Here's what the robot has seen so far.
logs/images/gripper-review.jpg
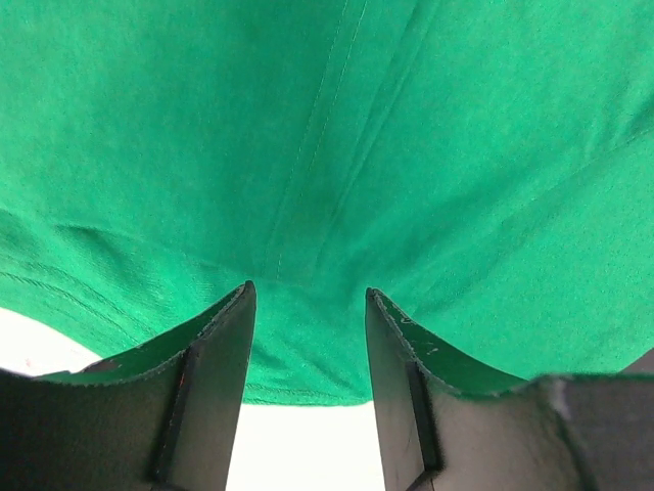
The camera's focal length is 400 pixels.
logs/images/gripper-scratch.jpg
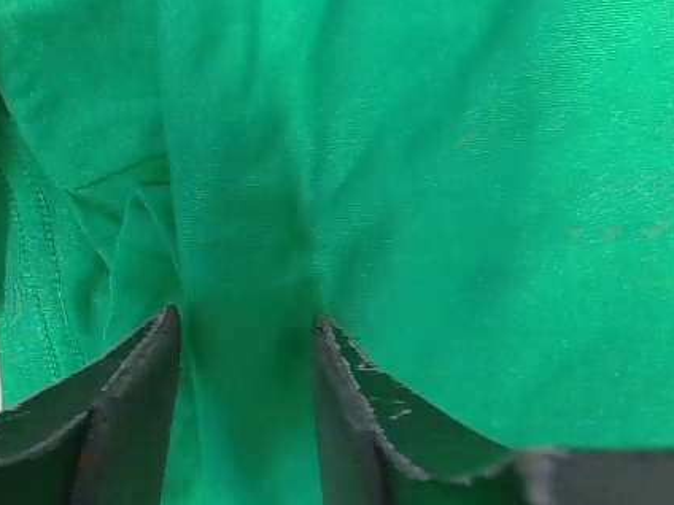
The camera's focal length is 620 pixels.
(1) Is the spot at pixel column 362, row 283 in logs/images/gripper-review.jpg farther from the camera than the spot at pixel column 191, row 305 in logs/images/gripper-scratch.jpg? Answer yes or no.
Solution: yes
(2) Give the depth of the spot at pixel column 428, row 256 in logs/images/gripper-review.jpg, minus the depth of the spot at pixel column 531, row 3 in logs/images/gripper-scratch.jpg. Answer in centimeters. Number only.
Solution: 3.7
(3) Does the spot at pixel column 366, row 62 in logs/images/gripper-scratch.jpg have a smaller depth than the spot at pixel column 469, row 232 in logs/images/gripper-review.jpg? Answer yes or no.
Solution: yes
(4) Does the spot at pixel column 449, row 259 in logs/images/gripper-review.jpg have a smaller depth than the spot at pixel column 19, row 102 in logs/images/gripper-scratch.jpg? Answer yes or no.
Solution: no
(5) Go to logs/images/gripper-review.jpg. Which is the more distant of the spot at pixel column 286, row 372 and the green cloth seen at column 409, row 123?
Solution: spot at pixel column 286, row 372
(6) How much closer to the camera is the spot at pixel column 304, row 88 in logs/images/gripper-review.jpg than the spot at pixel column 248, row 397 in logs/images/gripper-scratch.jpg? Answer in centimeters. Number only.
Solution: 2.5
